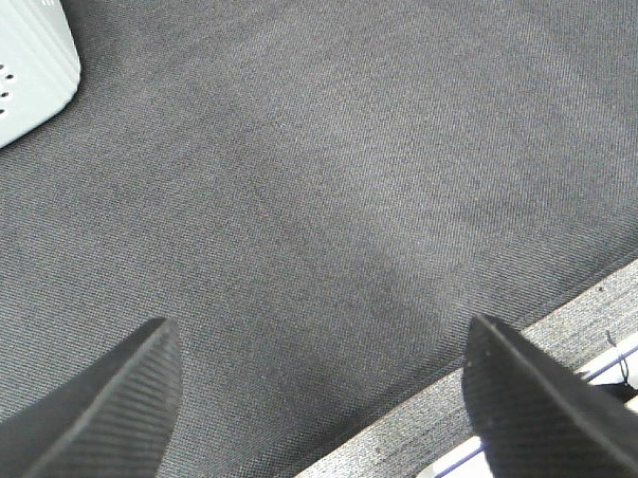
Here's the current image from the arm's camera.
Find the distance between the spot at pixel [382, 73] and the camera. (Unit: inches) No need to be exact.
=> Approx. 15 inches.
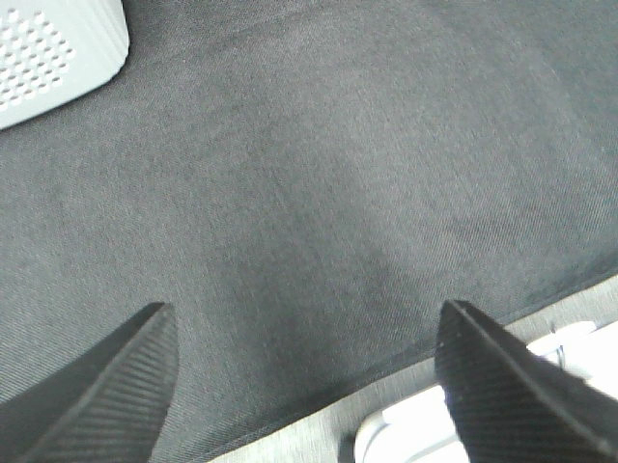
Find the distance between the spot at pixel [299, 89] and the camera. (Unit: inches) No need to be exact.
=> Approx. 15 inches.
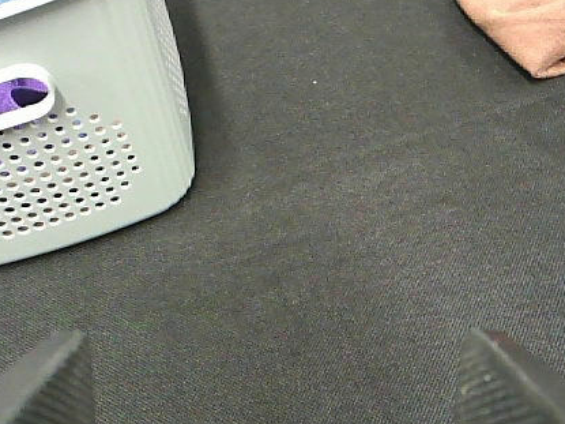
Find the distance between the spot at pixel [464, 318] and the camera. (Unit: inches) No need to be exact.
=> Approx. 16 inches.
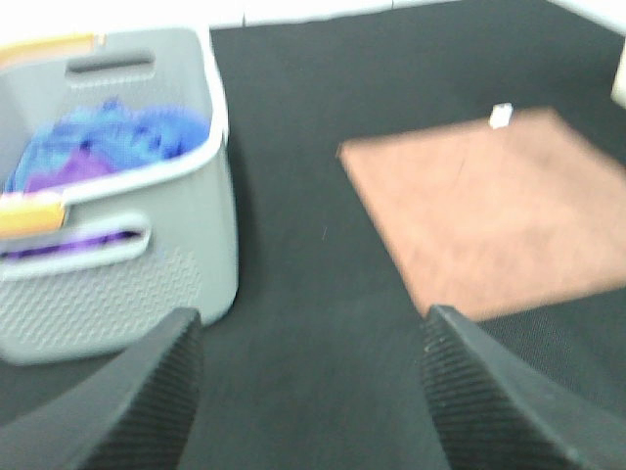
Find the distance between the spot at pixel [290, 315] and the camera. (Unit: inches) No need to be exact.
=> Approx. 20 inches.
